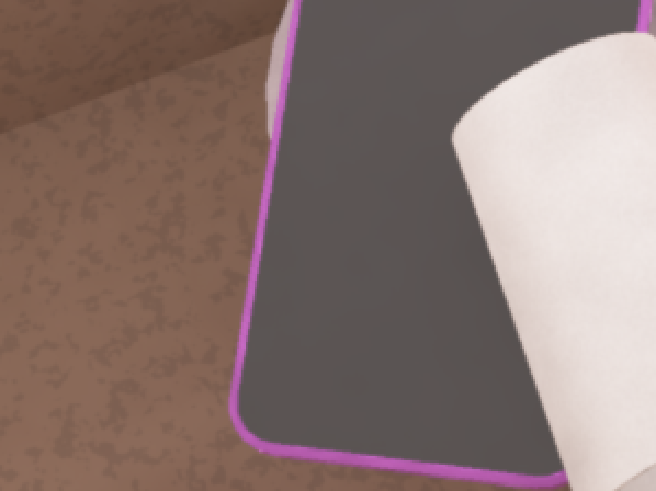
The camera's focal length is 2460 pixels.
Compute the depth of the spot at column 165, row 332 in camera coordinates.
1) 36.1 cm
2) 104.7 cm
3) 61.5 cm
3) 61.5 cm

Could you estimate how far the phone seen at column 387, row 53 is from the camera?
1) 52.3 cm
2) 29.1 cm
1) 52.3 cm

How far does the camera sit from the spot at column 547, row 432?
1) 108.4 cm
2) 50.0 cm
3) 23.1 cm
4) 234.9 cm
2) 50.0 cm

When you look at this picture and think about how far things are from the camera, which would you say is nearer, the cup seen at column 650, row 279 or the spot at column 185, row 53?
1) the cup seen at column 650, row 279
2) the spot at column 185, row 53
1) the cup seen at column 650, row 279

